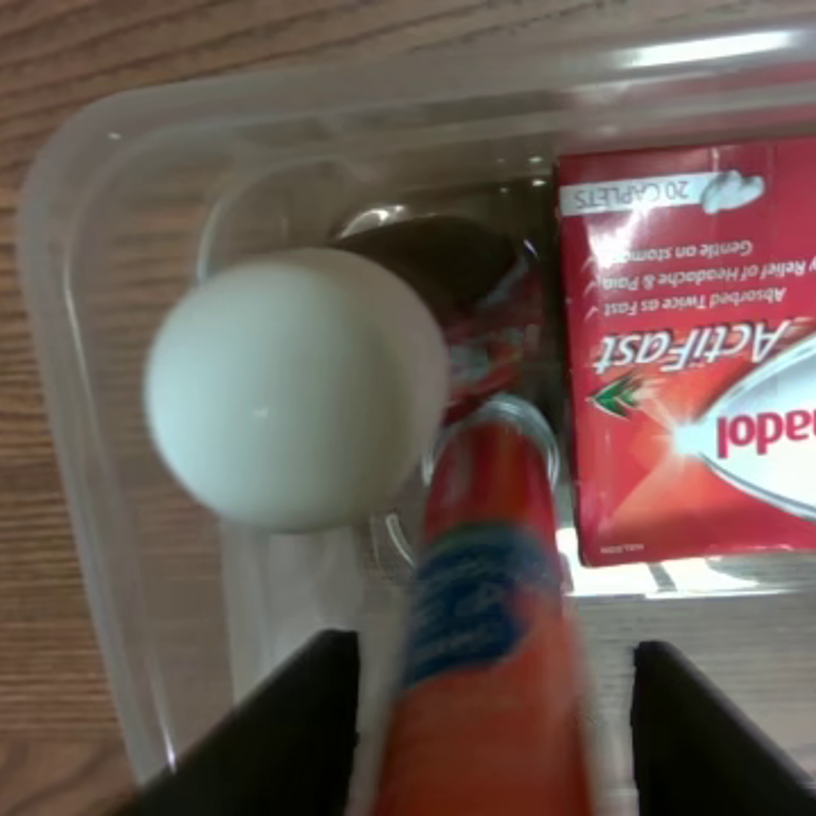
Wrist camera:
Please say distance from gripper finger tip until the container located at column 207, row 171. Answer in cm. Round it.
14 cm.
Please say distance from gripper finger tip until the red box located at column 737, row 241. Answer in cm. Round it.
10 cm.
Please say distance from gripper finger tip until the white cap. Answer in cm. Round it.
5 cm.
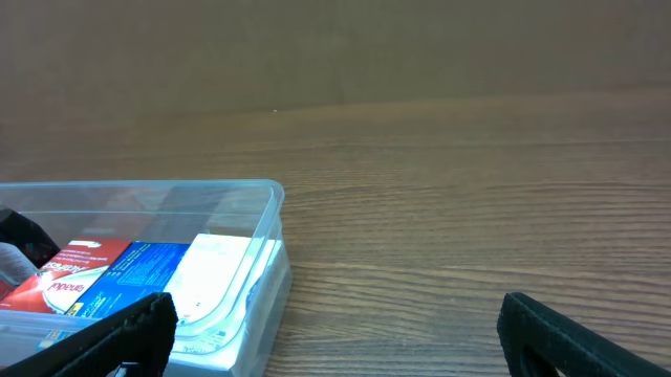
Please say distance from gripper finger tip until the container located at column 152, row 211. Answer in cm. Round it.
27 cm.
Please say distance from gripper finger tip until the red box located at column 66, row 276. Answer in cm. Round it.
33 cm.
